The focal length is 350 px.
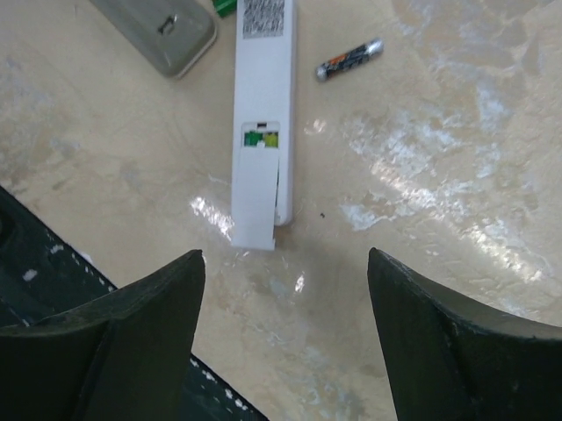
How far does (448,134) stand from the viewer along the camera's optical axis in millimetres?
208

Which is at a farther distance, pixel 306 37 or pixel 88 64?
pixel 88 64

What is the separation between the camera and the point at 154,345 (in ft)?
0.313

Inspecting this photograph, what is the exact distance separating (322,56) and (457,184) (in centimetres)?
11.7

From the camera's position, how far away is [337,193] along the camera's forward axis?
21.9 centimetres

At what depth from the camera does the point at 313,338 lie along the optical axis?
0.219 metres

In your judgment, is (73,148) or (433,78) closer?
(433,78)

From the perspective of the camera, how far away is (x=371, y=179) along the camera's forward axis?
0.706ft

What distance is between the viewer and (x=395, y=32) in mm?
214

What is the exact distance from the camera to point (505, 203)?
7.92 inches

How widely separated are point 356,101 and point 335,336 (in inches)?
5.87

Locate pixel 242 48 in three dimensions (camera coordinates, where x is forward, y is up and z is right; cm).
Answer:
(20.9, 10.2, -2.8)

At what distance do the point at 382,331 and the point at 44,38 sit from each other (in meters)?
0.313

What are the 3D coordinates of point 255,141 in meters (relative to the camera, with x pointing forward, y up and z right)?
(0.208, 0.045, -0.019)

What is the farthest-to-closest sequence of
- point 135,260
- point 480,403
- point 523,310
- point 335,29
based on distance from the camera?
1. point 135,260
2. point 335,29
3. point 523,310
4. point 480,403

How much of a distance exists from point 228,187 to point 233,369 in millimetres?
121

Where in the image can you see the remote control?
(263,88)

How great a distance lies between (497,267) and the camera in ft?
0.660
